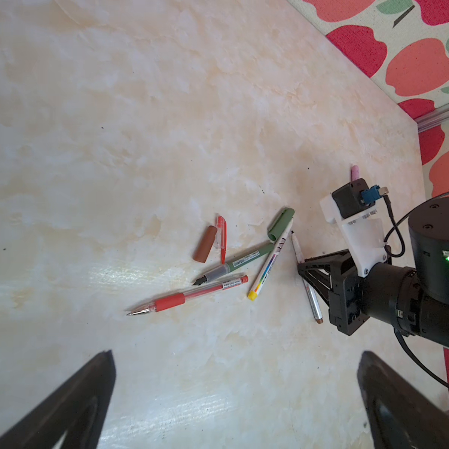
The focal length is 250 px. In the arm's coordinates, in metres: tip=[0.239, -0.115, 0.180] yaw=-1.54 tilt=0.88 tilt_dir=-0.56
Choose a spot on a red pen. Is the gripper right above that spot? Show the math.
Red pen: pixel (174, 300)
Where the gripper would land: (128, 316)
Offset right in the image ~ 0.041 m
Offset up in the image ~ 0.013 m
Image right, in the arm's axes = (cos(yaw), sin(yaw)) = (cos(-1.54), sin(-1.54)) = (0.031, -1.000)
Image up, in the arm's axes = (-sin(yaw), cos(yaw)) = (1.000, 0.031)
Move = offset right * image right + offset up * image up = 0.041 * (0.031, -1.000) + 0.013 * (1.000, 0.031) = (0.014, -0.041) m
Target = tip + move = (0.239, -0.115) + (0.014, -0.041) = (0.253, -0.156) m
Distance to move = sqrt(0.014**2 + (-0.041)**2) = 0.043 m
Lined up (within 0.02 m)? 0.043 >= 0.02, so no
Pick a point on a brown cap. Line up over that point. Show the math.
Brown cap: pixel (209, 234)
Where the gripper would land: (128, 316)
Offset right in the image ~ 0.078 m
Offset up in the image ~ 0.078 m
Image right, in the arm's axes = (cos(yaw), sin(yaw)) = (cos(-1.54), sin(-1.54)) = (0.031, -1.000)
Image up, in the arm's axes = (-sin(yaw), cos(yaw)) = (1.000, 0.031)
Move = offset right * image right + offset up * image up = 0.078 * (0.031, -1.000) + 0.078 * (1.000, 0.031) = (0.080, -0.076) m
Target = tip + move = (0.239, -0.115) + (0.080, -0.076) = (0.319, -0.191) m
Distance to move = sqrt(0.080**2 + (-0.076)**2) = 0.110 m
Lined up before the move (within 0.02 m)? 0.110 >= 0.02, so no
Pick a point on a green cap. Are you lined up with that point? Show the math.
Green cap: pixel (277, 228)
Where the gripper would land: (128, 316)
Offset right in the image ~ 0.182 m
Offset up in the image ~ 0.095 m
Image right, in the arm's axes = (cos(yaw), sin(yaw)) = (cos(-1.54), sin(-1.54)) = (0.031, -1.000)
Image up, in the arm's axes = (-sin(yaw), cos(yaw)) = (1.000, 0.031)
Move = offset right * image right + offset up * image up = 0.182 * (0.031, -1.000) + 0.095 * (1.000, 0.031) = (0.101, -0.179) m
Target = tip + move = (0.239, -0.115) + (0.101, -0.179) = (0.340, -0.294) m
Distance to move = sqrt(0.101**2 + (-0.179)**2) = 0.206 m
Lined up (within 0.02 m)? 0.206 >= 0.02, so no
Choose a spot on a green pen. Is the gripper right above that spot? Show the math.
Green pen: pixel (232, 265)
Where the gripper would land: (128, 316)
Offset right in the image ~ 0.107 m
Offset up in the image ~ 0.046 m
Image right, in the arm's axes = (cos(yaw), sin(yaw)) = (cos(-1.54), sin(-1.54)) = (0.031, -1.000)
Image up, in the arm's axes = (-sin(yaw), cos(yaw)) = (1.000, 0.031)
Move = offset right * image right + offset up * image up = 0.107 * (0.031, -1.000) + 0.046 * (1.000, 0.031) = (0.049, -0.106) m
Target = tip + move = (0.239, -0.115) + (0.049, -0.106) = (0.288, -0.221) m
Distance to move = sqrt(0.049**2 + (-0.106)**2) = 0.117 m
Lined up (within 0.02 m)? 0.117 >= 0.02, so no
